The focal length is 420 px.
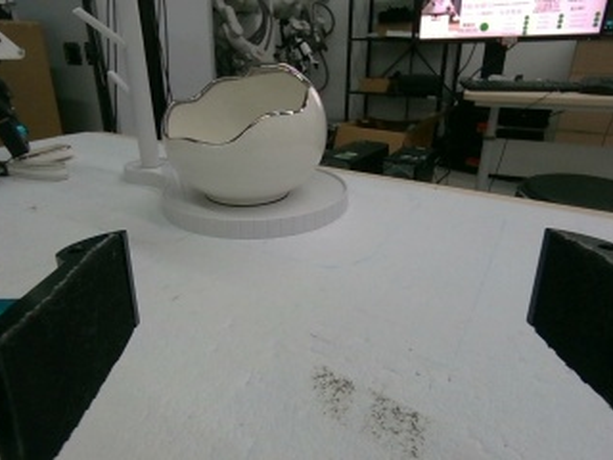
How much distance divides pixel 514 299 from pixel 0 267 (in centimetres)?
32.4

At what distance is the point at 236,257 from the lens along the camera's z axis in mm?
284

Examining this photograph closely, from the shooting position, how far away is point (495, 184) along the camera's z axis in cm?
196.6

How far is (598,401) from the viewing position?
174 mm

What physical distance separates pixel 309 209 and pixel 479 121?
2599mm

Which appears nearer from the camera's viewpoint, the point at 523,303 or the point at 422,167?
the point at 523,303

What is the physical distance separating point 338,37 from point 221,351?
11.634 feet

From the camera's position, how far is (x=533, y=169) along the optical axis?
1792mm

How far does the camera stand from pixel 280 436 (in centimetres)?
15.4

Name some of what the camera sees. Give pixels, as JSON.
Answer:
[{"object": "screen", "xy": [508, 18]}]

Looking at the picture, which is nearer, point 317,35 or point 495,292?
point 495,292

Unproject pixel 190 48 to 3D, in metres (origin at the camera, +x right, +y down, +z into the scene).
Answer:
(-0.454, -0.708, 1.603)

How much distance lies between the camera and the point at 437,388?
0.585 ft

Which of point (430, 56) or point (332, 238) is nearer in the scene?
point (332, 238)

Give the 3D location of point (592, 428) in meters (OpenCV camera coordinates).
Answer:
(0.108, 0.075, 0.161)

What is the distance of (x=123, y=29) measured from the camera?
1.267ft

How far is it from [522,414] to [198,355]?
0.139m

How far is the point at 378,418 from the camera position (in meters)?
0.163
